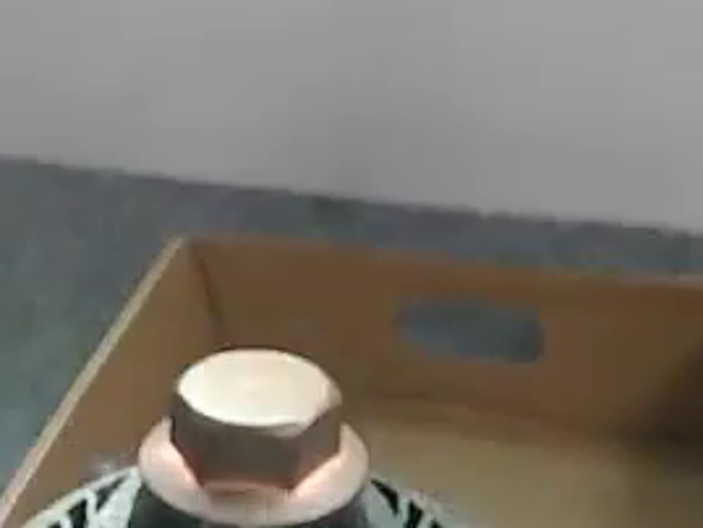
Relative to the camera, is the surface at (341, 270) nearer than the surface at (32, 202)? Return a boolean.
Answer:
true
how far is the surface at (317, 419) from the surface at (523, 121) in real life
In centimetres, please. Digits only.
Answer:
35
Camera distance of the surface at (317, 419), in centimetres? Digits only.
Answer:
11
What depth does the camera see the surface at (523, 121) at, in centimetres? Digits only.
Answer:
44
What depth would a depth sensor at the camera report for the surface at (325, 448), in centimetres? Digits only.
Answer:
11
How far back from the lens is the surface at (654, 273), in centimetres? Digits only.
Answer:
44
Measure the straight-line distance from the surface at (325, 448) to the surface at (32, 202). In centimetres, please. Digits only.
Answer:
46
